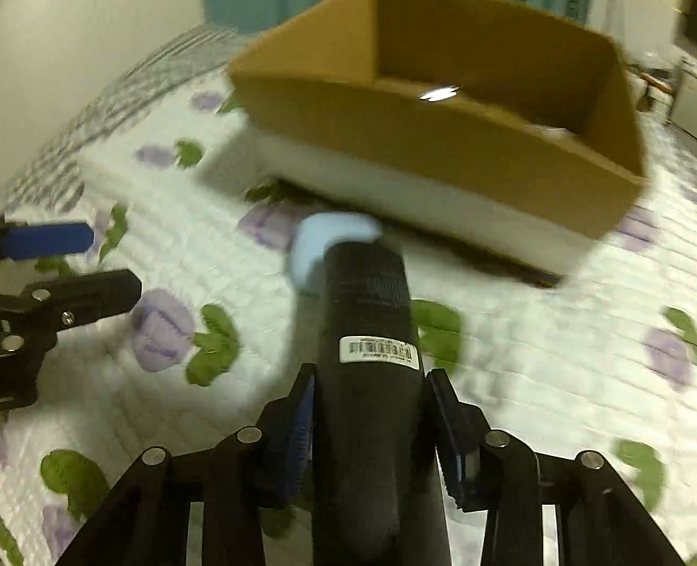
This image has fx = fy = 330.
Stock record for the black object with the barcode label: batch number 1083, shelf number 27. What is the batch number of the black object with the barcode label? 1083
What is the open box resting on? A white quilted floral cover
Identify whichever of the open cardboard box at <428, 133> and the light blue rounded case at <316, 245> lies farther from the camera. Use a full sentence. As for the open cardboard box at <428, 133> and the light blue rounded case at <316, 245>, the farther away is the light blue rounded case.
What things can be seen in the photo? Cardboard box, black cylindrical object, light blue rounded object, floral quilt, gripper jaws
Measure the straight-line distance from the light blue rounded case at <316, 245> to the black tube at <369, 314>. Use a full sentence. The vector from the light blue rounded case at <316, 245> to the black tube at <369, 314> has a length of 7.1 cm.
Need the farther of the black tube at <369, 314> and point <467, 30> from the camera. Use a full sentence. Comparing point <467, 30> and the black tube at <369, 314>, the more distant object is point <467, 30>.
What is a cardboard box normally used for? It is used for storing or carrying things.
